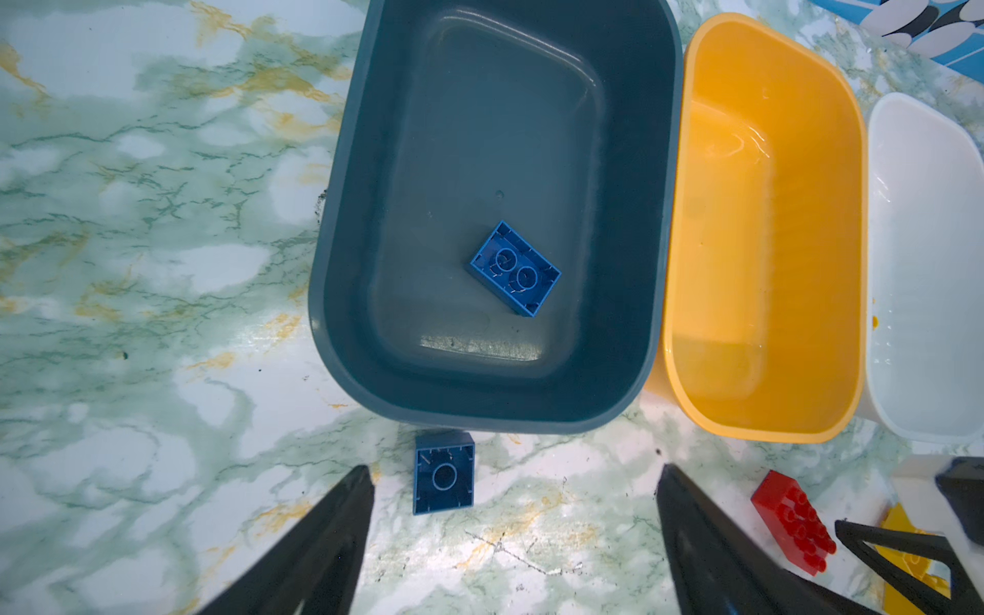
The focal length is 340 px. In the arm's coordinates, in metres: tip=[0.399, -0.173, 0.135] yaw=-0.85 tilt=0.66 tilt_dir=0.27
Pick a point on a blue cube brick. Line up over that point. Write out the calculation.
Blue cube brick: pixel (507, 265)
Spot straight below the gripper: (467, 428)
Offset right in the image ≈ 0.033 m
Offset up in the image ≈ 0.075 m
Image right, in the arm's axes = (cos(yaw), sin(yaw)) = (cos(-0.85), sin(-0.85)) = (0.660, -0.751)
Image up, in the arm's axes = (-sin(yaw), cos(yaw)) = (0.751, 0.660)
Move = offset right × image right + offset up × image up = 0.033 × (0.660, -0.751) + 0.075 × (0.751, 0.660) = (0.078, 0.025) m
New position = tip + move = (0.399, -0.173) + (0.078, 0.025) = (0.477, -0.148) m
Distance to move = √(0.078² + 0.025²) = 0.082 m
Lined up already (within 0.02 m)? 0.082 ≥ 0.02, so no
